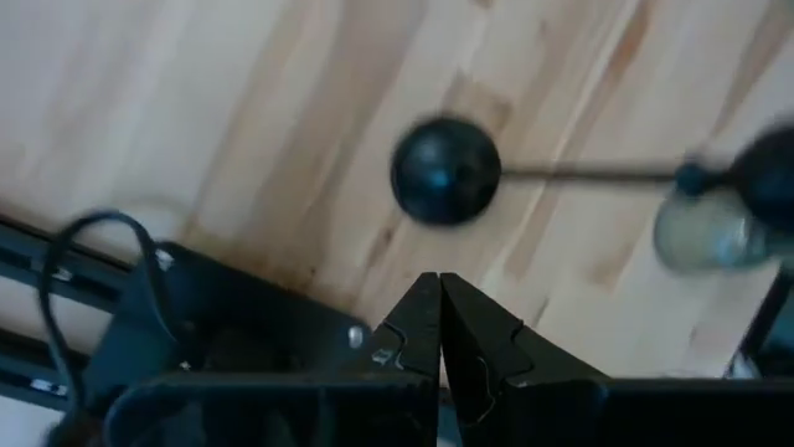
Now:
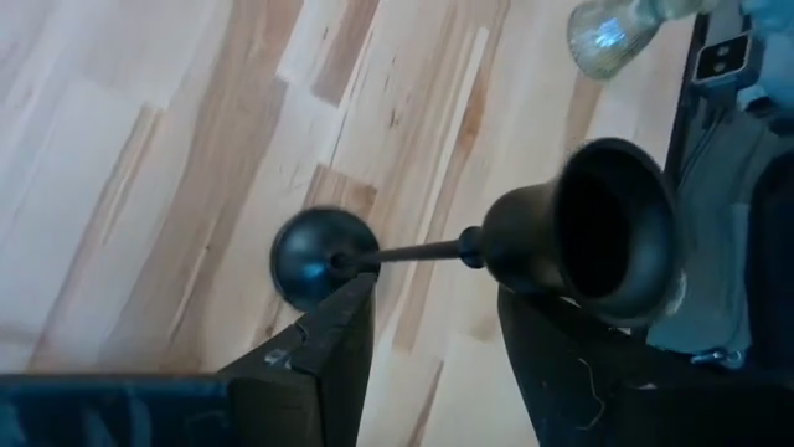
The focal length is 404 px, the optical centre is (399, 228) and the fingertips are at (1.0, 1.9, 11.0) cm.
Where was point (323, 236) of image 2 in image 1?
[450, 146]
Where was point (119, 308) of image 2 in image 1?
[256, 193]
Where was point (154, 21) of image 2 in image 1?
out of view
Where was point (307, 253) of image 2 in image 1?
[433, 161]
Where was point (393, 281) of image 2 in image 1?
[514, 206]
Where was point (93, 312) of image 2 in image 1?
[234, 194]
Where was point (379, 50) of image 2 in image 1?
out of view
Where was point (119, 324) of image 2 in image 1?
[255, 207]
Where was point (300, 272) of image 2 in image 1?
[425, 179]
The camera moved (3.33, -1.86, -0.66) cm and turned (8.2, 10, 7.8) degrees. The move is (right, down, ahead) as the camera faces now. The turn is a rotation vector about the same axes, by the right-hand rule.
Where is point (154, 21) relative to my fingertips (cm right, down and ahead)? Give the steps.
In image 1: out of view, so can't triangulate
Depth by eye ≈ 22.5 cm
Right of the camera ≈ -13.9 cm
Down from the camera ≈ -11.7 cm
Offset = (right, down, depth) − fingertips = (-13.9, -11.7, 22.5) − (1.0, 1.9, 11.0) = (-14.9, -13.6, 11.5) cm
Between the fingers? no
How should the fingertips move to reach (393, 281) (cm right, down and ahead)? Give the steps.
In image 1: (514, 206)
Lens distortion: small
Corrected for the turn = (514, 206) rotated by (-8.2, -10, -7.8) degrees = (441, 253)
Shift in x = 441 − 393 = 48 px
Pixels from centre = 441 − 399 = 42 px
Depth = (focal length × move right − pixels from centre × move ahead) ÷ shift = (404 × 3.33 − 42 × (-0.66)) ÷ 48 = (1345.32 − (-27.72)) ÷ 48 = 1373.04 ÷ 48 = 28.6 cm
Right of the camera = (x − centre x) × depth ÷ focal length = (393 − 399) × 28.6 ÷ 404 = -0.4 cm
Down from the camera = (y − centre y) × depth ÷ focal length = (281 − 228) × 28.6 ÷ 404 = 3.8 cm
Offset = (right, down, depth) − fingertips = (-0.4, 3.8, 28.6) − (1.0, 1.9, 11.0) = (-1.4, 1.9, 17.6) cm
Between the fingers? no
